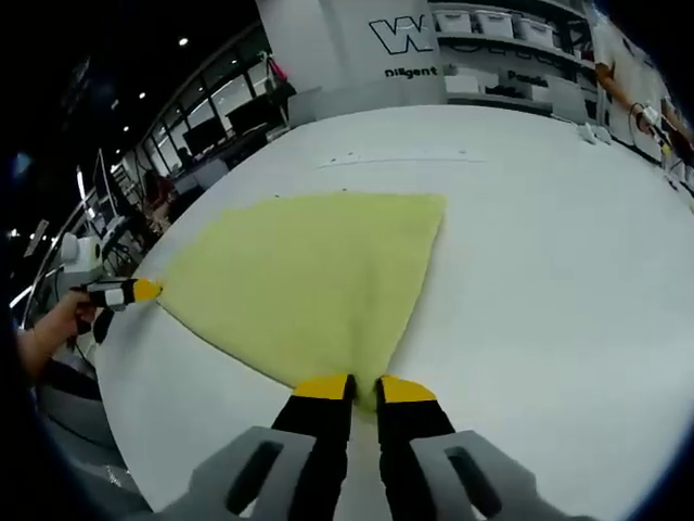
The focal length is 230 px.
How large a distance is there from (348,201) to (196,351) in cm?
22.3

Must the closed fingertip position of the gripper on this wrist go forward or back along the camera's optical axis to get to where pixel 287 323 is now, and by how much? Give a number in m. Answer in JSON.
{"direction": "forward", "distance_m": 0.027}

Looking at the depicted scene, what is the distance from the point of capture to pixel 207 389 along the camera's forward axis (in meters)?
0.137

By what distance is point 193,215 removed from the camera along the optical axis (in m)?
0.448

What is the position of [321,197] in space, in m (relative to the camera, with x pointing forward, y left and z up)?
(0.272, 0.048, 0.094)

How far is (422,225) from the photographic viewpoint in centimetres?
19.1

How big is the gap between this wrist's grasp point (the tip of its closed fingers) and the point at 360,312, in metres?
0.037

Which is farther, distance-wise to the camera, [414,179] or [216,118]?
[216,118]

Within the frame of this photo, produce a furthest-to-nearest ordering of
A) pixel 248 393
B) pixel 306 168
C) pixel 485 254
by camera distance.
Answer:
pixel 306 168 → pixel 485 254 → pixel 248 393

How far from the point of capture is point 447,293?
15.1 cm

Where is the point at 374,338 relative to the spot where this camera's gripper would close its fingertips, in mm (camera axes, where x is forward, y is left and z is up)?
(4, 2, 16)

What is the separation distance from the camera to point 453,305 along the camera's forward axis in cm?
14.4

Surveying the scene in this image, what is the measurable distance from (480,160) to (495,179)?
0.067 meters

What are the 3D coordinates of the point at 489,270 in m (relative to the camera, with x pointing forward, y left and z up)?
(0.154, -0.098, 0.001)

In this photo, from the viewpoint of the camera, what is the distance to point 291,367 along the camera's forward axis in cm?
13.3

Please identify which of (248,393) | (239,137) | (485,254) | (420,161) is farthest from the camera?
(239,137)

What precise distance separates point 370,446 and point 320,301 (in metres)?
0.103

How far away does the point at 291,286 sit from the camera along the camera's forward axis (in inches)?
7.05

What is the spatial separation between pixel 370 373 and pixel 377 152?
369mm

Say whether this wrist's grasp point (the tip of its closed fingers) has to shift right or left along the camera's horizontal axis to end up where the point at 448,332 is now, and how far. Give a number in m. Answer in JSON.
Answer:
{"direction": "right", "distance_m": 0.044}

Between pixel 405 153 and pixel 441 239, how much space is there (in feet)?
0.745

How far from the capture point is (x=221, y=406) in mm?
126

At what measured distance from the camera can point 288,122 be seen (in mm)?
1905

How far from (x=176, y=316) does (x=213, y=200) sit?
1.250ft

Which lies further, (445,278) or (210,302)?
(210,302)

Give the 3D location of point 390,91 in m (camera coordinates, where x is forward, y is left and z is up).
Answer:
(0.758, -0.135, 0.781)

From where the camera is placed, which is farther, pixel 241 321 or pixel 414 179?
pixel 414 179
